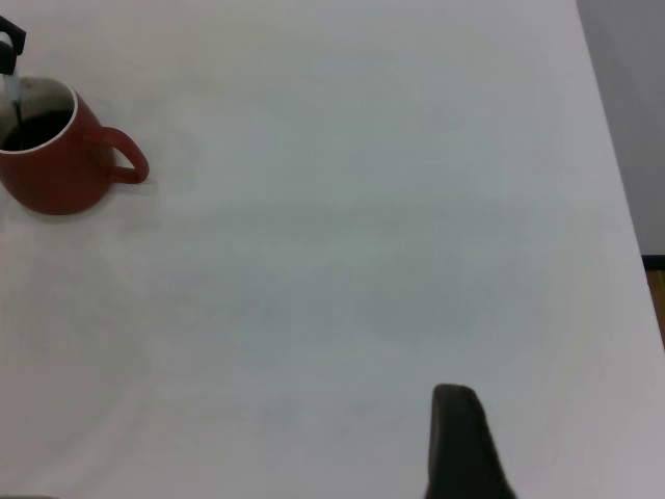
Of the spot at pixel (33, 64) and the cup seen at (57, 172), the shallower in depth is the cup seen at (57, 172).
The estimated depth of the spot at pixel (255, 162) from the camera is 24 in.
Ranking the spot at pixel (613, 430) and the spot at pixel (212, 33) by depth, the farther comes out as the spot at pixel (212, 33).
